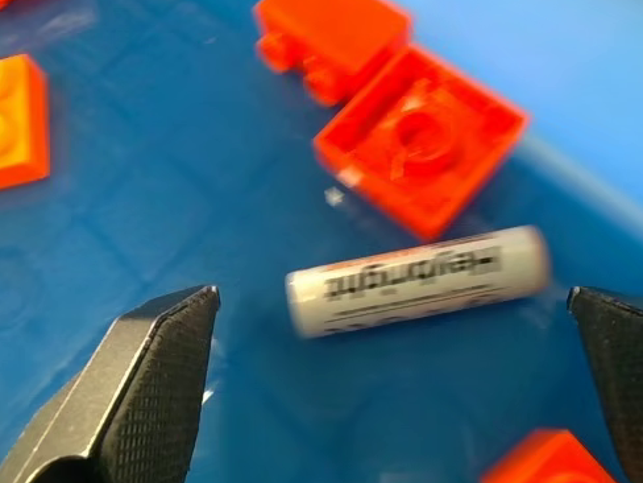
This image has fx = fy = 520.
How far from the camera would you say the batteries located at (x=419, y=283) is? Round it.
0.10 m
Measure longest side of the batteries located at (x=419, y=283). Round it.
0.05 m
